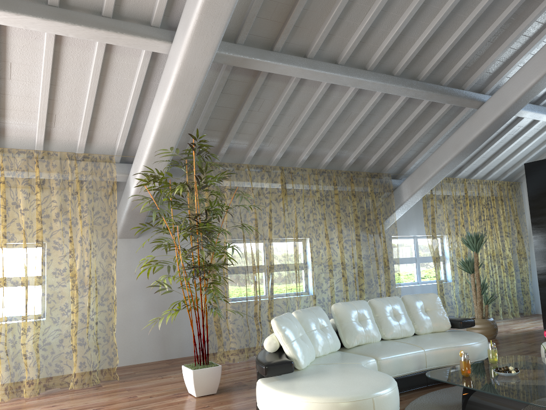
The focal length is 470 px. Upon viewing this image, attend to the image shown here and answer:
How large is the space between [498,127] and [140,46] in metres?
4.85

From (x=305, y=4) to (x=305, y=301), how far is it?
25.5ft

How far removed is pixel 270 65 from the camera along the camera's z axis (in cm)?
485

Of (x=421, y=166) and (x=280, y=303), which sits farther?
(x=280, y=303)

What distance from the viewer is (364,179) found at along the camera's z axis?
1228cm

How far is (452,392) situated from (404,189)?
4072 mm

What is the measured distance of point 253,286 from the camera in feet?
37.0

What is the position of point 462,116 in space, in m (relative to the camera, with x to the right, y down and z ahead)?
(2.80, -1.30, 6.98)

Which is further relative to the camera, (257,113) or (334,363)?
(257,113)

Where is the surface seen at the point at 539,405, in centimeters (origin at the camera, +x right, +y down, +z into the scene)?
(157, 118, 278)

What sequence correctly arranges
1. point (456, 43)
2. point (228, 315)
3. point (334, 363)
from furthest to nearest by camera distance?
point (228, 315)
point (456, 43)
point (334, 363)

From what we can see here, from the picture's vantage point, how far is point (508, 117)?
20.8ft

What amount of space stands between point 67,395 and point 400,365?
328 cm

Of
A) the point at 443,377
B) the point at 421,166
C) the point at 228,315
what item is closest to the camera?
the point at 443,377

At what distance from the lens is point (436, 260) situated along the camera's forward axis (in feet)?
58.2

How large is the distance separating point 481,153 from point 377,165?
6.49 feet

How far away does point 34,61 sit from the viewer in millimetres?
4390

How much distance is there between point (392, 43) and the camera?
5336mm

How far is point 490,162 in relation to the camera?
334 inches

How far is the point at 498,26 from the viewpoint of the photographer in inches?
219

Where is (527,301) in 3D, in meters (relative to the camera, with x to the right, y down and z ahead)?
(10.56, 4.02, 19.62)

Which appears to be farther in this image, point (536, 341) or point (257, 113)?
point (536, 341)

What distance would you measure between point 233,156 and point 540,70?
156 inches
